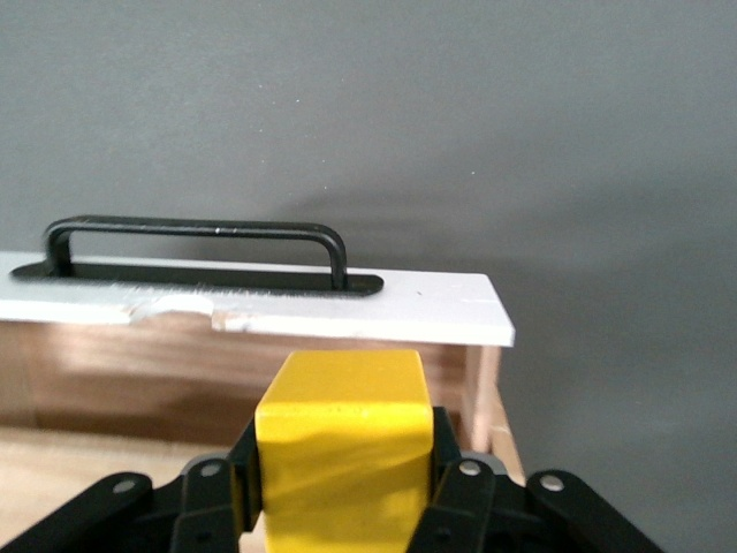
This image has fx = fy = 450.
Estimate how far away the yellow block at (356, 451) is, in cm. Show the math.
True span ≈ 4.7 cm
Edge pixels: (259, 451), (430, 451)
Apparent span = 430 - 259 = 171 px
Distance = focal length * true span / apparent span = 450 * 4.7 / 171 = 12.4 cm
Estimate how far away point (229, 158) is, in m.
0.364
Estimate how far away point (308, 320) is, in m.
0.202
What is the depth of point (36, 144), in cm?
37.0
